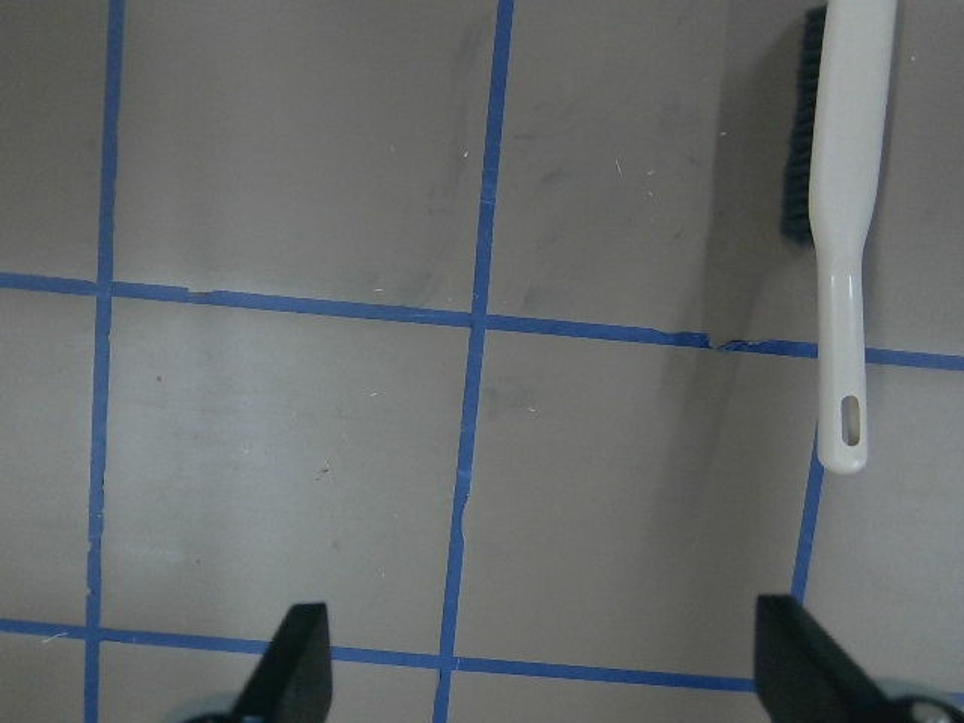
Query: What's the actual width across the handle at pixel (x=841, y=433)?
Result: 2.3cm
